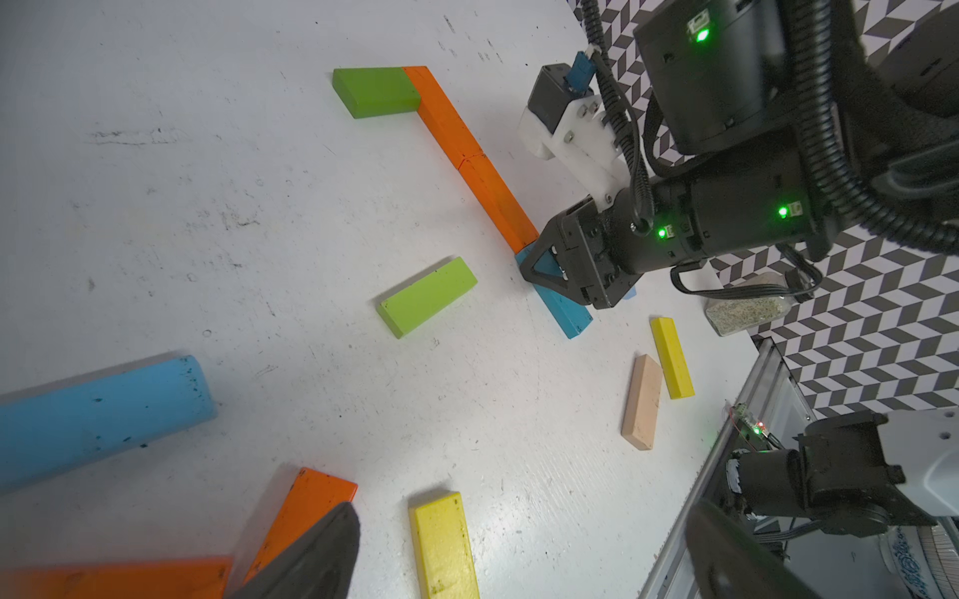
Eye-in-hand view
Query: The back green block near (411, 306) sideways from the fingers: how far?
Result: 6.7 cm left
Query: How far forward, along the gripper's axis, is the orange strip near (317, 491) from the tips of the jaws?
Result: ~5.1 cm
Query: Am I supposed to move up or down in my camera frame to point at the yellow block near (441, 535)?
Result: Down
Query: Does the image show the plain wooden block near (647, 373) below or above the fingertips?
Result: Above
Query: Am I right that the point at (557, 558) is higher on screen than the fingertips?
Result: No
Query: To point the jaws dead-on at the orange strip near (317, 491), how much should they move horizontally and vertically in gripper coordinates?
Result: 9.6 cm left / 6.1 cm down
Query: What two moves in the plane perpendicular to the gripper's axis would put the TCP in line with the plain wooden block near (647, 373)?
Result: 14.3 cm right / 11.4 cm down
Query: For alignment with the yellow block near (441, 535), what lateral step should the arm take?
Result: 3.9 cm left
